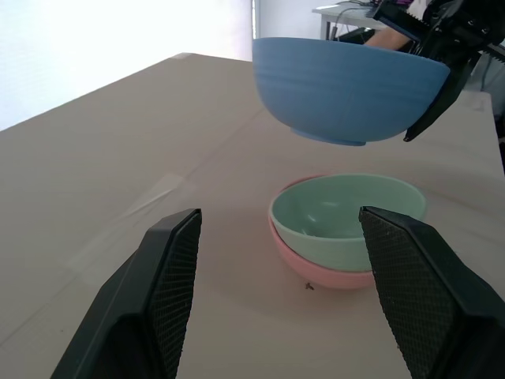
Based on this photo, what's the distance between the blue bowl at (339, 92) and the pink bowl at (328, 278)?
About 13.8 cm

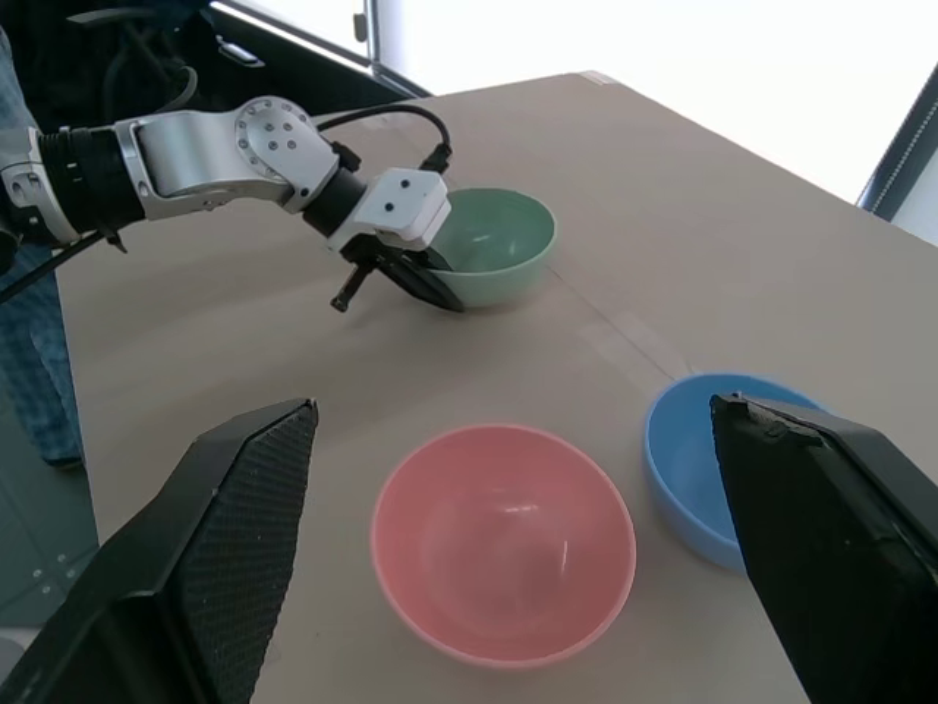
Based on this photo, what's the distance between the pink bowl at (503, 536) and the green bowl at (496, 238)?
About 27.7 cm

